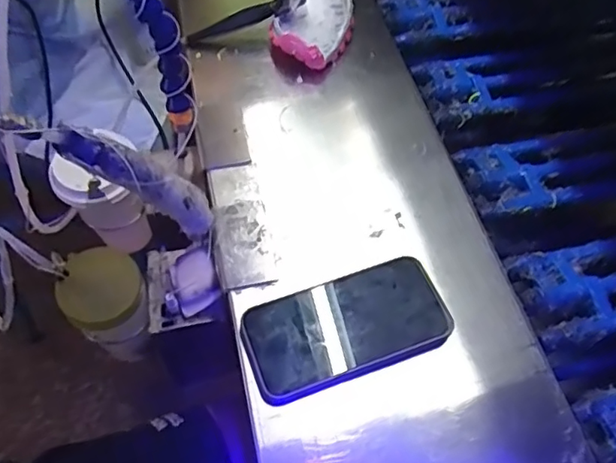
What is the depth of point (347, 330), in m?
0.448
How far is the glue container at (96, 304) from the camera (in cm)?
54.8
